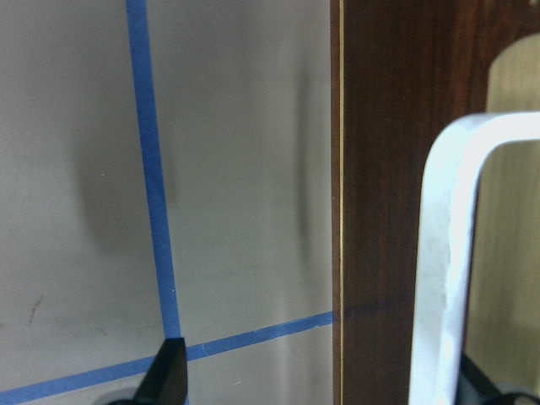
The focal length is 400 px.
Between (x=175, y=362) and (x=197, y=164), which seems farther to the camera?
(x=197, y=164)

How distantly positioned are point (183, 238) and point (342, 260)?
0.104 metres

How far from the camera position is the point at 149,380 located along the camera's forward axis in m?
0.113

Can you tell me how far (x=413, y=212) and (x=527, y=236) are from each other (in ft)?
0.192

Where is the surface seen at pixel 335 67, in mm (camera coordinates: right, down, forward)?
(35, -81, 237)

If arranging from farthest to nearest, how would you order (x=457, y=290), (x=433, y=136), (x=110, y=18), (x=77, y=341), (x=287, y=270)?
(x=287, y=270)
(x=77, y=341)
(x=110, y=18)
(x=433, y=136)
(x=457, y=290)

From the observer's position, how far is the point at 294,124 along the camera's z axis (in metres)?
0.245

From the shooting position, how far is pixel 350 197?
0.241 m

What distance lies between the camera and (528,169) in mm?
137

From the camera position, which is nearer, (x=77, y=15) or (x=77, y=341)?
(x=77, y=15)

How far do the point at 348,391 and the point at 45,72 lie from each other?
27.1cm

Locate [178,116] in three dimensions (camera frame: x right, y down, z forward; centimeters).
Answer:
(-5.5, -4.8, 22.0)

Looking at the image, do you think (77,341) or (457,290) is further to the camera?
(77,341)

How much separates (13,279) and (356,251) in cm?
19.2

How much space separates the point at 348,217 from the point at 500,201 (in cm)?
11.3

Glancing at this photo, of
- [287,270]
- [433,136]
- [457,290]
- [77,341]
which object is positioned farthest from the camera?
[287,270]

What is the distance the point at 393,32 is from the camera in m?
0.187

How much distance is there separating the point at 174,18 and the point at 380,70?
0.111 metres

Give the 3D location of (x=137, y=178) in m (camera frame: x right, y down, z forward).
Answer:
(-0.077, -0.013, 0.219)

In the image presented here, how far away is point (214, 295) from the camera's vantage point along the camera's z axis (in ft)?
0.825

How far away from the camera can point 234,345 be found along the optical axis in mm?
263

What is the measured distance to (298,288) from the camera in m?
0.274

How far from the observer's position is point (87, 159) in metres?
0.207
